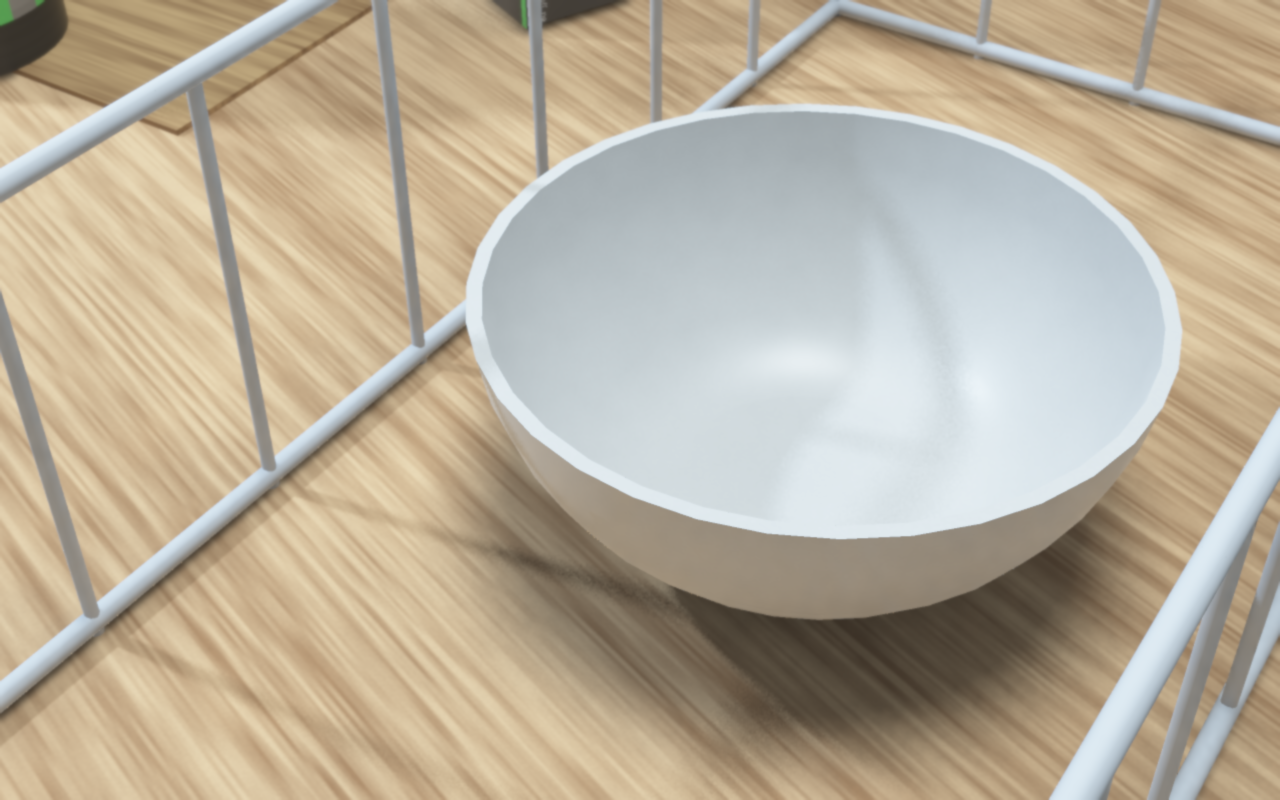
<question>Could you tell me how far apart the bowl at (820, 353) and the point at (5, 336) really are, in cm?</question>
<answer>17.9</answer>
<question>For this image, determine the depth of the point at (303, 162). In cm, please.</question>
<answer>46.6</answer>
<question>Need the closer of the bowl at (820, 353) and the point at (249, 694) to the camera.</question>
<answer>point at (249, 694)</answer>
